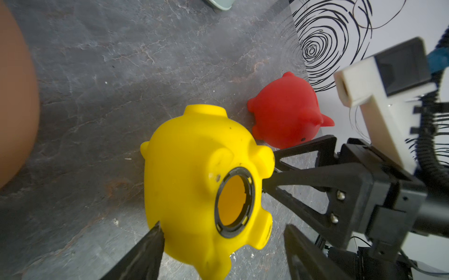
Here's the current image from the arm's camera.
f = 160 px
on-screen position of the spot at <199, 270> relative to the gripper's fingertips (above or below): Below.
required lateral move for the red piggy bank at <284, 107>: Right.
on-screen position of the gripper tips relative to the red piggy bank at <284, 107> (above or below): Below.
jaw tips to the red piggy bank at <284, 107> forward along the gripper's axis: 169 mm.
